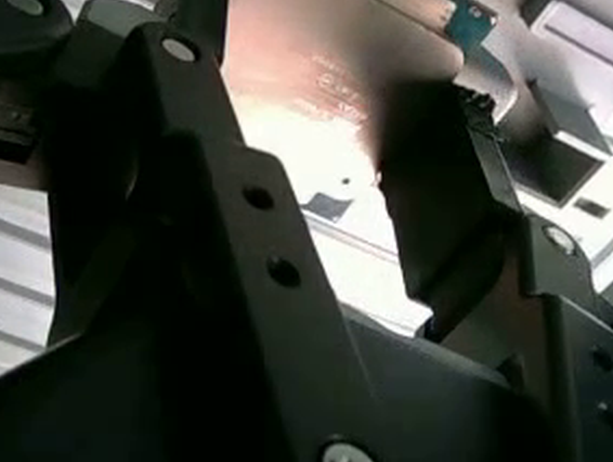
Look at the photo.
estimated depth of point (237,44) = 14.0 centimetres
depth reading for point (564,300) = 10.4 centimetres
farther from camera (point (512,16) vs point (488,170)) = point (512,16)
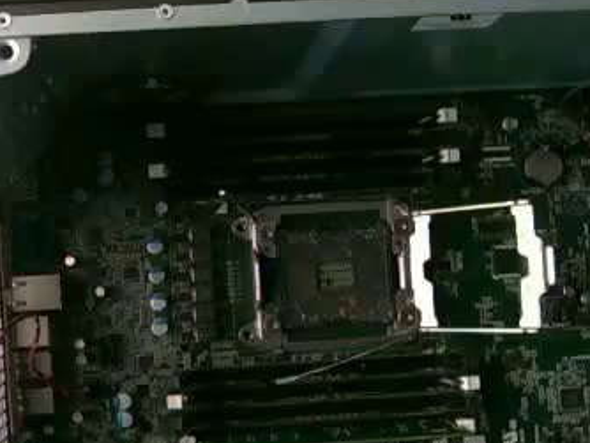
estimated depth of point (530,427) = 38.2 centimetres
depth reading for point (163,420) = 34.8 centimetres
